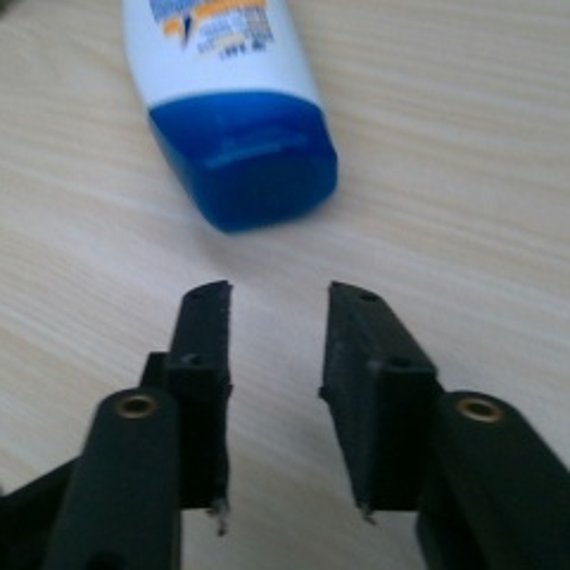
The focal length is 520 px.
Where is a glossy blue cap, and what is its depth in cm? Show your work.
Position in the image: (243, 141)
Edges: (176, 174), (328, 136)
Size in pixels = √((328 - 176)² + (174 - 136)²) = 157 px
Real size ≈ 4.5 cm
Depth = focal length × real size / size in pixels = 520 × 4.5 / 157 = 14.9 cm
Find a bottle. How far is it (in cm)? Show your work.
Position in the image: (219, 67)
Edges: (152, 130), (309, 73)
Size in pixels = √((309 - 152)² + (130 - 73)²) = 167 px
Real size ≈ 5.0 cm
Depth = focal length × real size / size in pixels = 520 × 5.0 / 167 = 15.6 cm
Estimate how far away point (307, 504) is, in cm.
12.3
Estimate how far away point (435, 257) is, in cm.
15.4
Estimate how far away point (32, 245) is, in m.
0.170
